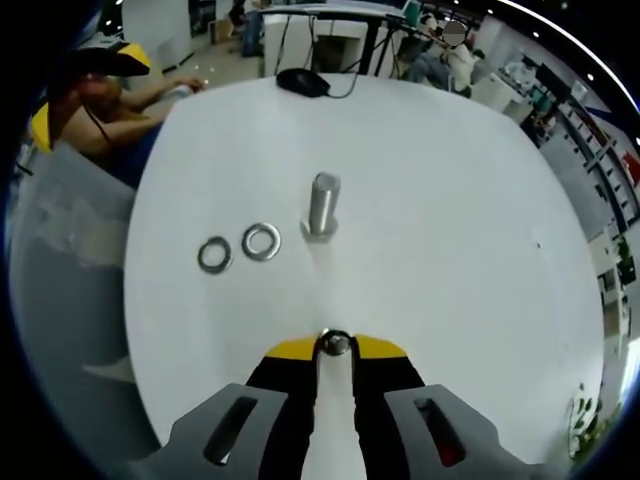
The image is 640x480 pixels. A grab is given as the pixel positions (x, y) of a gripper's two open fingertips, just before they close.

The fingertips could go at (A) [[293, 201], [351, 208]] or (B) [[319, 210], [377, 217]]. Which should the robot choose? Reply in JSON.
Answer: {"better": "A", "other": "finger_hits_object"}

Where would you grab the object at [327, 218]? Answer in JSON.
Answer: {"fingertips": [[293, 204], [350, 211]]}

